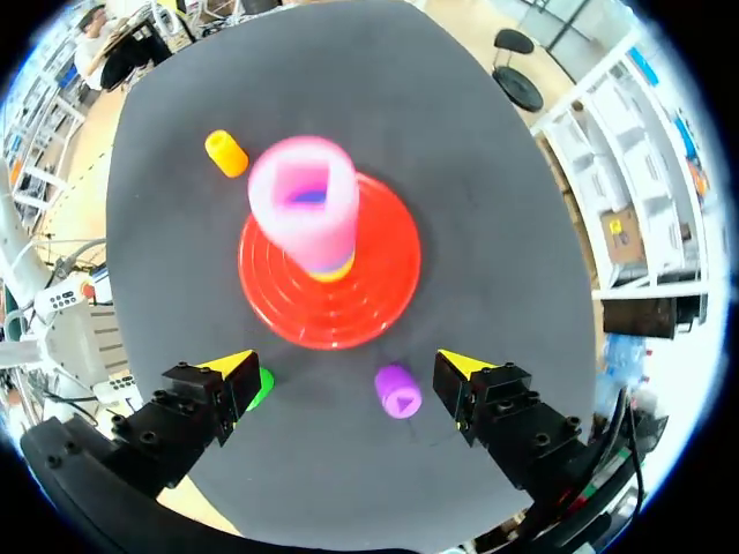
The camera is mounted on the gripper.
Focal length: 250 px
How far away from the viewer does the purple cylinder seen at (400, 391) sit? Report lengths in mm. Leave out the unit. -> 175
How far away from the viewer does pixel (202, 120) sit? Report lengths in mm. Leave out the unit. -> 245
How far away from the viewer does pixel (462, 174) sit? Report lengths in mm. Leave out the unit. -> 244
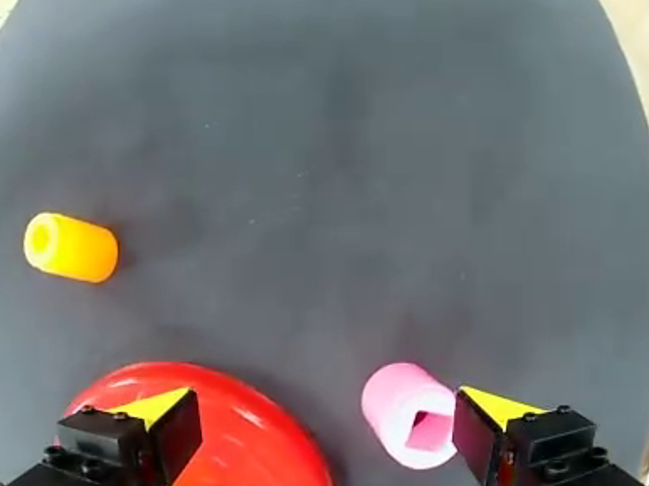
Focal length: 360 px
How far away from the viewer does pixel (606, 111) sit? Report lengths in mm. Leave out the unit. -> 207
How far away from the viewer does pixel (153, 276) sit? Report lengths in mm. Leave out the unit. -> 178
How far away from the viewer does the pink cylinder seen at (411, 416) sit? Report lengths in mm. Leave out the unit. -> 119
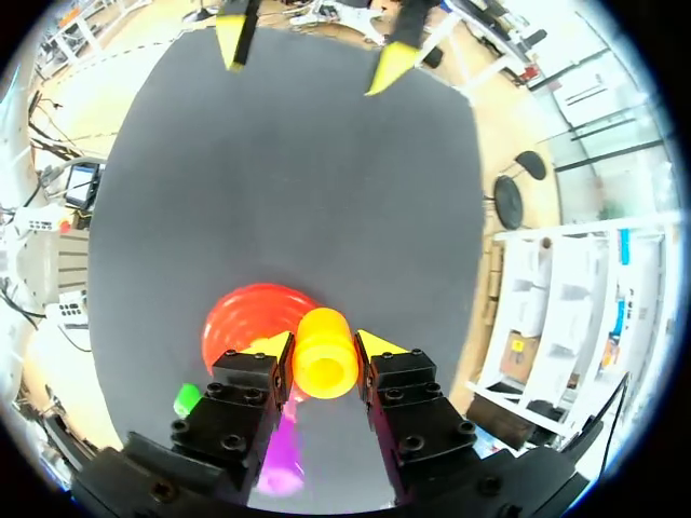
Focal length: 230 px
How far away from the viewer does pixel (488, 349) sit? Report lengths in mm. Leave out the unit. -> 1299
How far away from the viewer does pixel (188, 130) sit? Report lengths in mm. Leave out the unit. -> 247
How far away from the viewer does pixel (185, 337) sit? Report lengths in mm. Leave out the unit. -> 244
